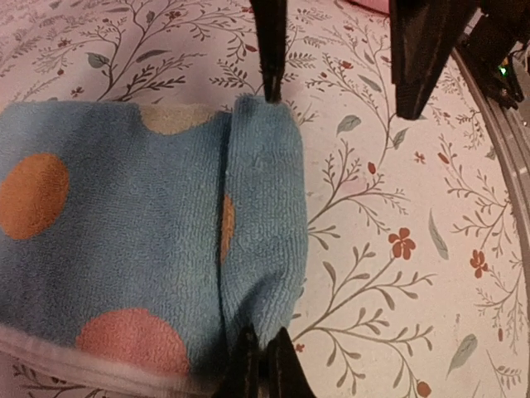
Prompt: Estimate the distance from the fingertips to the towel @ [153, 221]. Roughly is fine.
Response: It measures 0.06 meters.

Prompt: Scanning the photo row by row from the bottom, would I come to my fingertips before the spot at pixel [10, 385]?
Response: No.

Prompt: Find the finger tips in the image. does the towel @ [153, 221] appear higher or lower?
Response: The towel @ [153, 221] is higher in the image.

